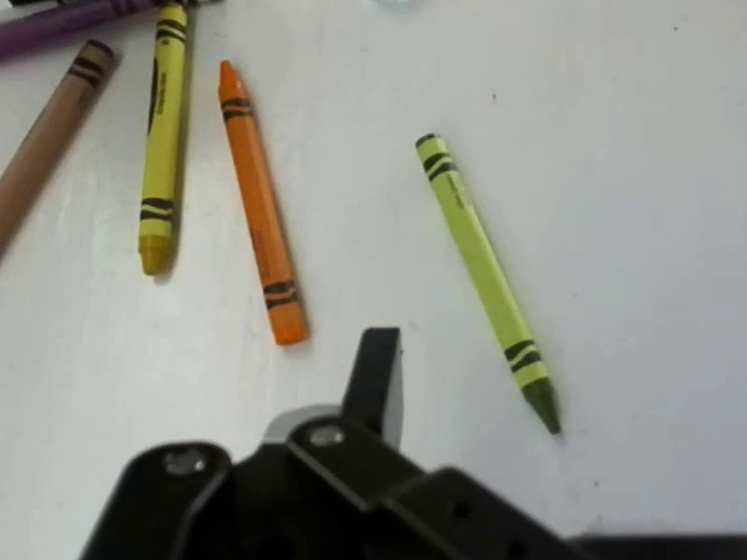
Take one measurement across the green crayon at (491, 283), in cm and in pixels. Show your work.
Real size ≈ 9.3 cm
Opposite edges: (426, 135), (557, 434)
Size in the image = √((557 − 426)² + (434 − 135)²) = 326 px
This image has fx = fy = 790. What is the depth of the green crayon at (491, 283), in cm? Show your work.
Distance = focal length × real size ÷ size in the image = 790 × 9.3 ÷ 326 = 22.5 cm
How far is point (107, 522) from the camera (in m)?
0.095
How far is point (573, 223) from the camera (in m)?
0.230
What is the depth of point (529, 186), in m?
0.234
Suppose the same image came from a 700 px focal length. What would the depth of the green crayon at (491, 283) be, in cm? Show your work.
Distance = focal length × real size ÷ size in the image = 700 × 9.3 ÷ 326 = 20.0 cm
